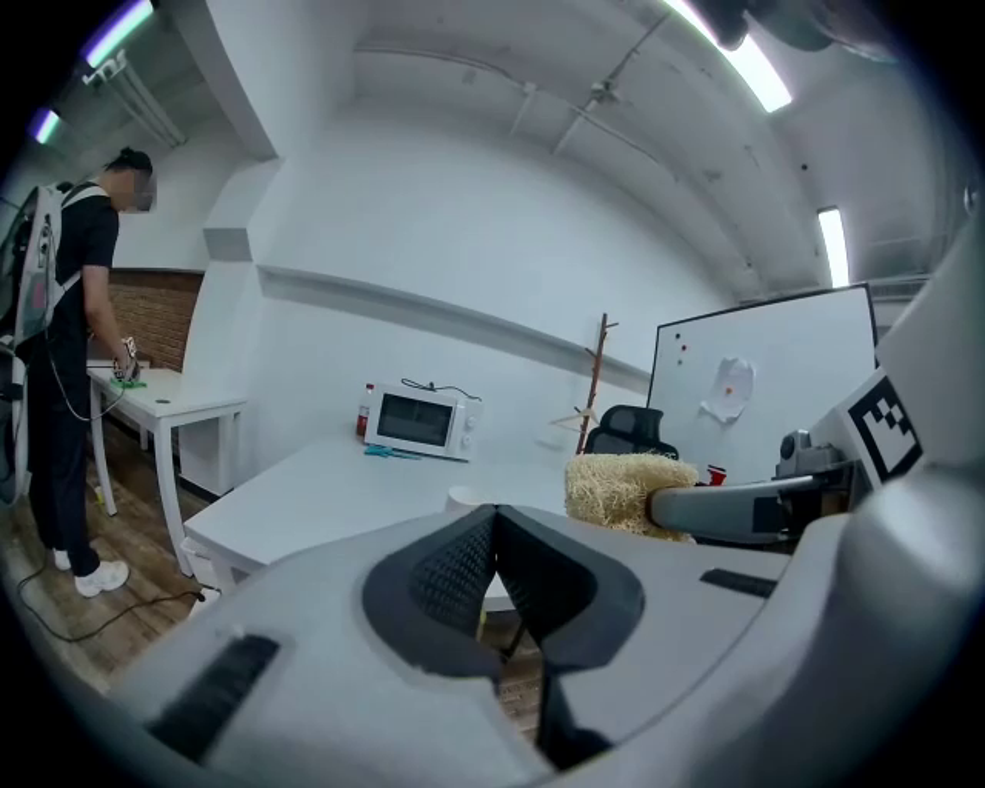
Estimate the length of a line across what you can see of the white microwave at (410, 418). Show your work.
True size ≈ 41.1 cm
Edges: (370, 412), (476, 430)
Apparent size = √((476 - 370)² + (430 - 412)²) = 108 px
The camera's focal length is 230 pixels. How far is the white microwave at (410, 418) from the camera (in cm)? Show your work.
Depth = focal length · true size / apparent size = 230 · 41.1 / 108 = 87.5 cm
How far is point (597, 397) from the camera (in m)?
1.630
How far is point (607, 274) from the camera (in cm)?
146.9
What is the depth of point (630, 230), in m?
1.539
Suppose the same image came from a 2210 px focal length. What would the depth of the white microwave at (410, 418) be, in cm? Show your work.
Depth = focal length · true size / apparent size = 2210 · 41.1 / 108 = 841.0 cm
